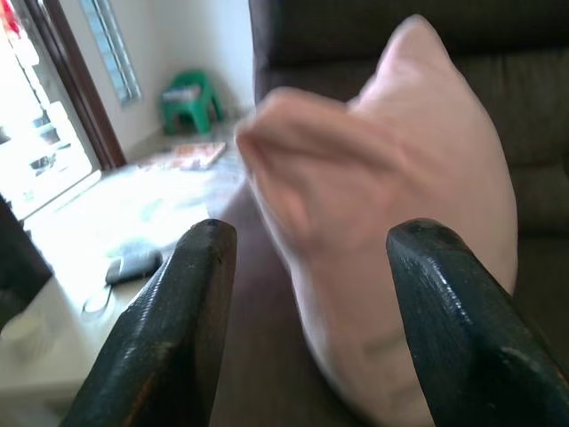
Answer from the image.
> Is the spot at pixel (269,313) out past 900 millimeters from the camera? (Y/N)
N
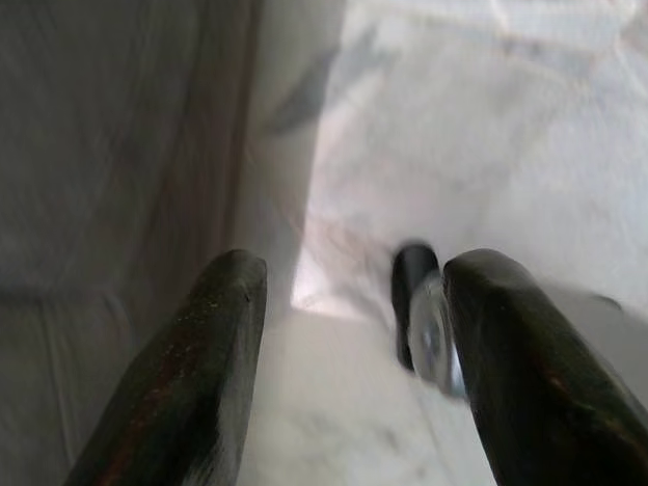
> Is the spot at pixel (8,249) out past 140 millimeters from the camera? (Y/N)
Y
